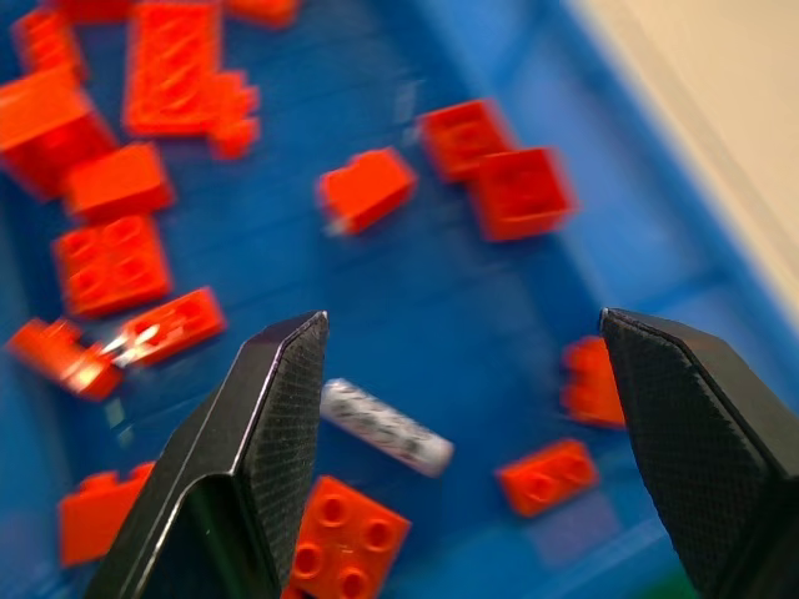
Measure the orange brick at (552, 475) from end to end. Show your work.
True size ≈ 3.1 cm
Endpoints: (506, 497), (589, 459)
Apparent size = √((589 - 506)² + (497 - 459)²) = 91 px
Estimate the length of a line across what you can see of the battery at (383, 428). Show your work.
True size ≈ 1.4 cm
Endpoints: (373, 446), (394, 409)
Apparent size = √((394 - 373)² + (446 - 409)²) = 43 px
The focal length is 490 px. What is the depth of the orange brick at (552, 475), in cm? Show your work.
Depth = focal length · true size / apparent size = 490 · 3.1 / 91 = 16.7 cm
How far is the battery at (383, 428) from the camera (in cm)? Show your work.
Depth = focal length · true size / apparent size = 490 · 1.4 / 43 = 16.0 cm
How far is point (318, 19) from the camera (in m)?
0.233
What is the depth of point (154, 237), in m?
0.184
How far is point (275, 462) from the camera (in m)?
0.069
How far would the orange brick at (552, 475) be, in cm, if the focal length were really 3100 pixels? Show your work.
Depth = focal length · true size / apparent size = 3100 · 3.1 / 91 = 105.6 cm
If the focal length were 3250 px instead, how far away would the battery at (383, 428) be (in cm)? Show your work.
Depth = focal length · true size / apparent size = 3250 · 1.4 / 43 = 105.8 cm
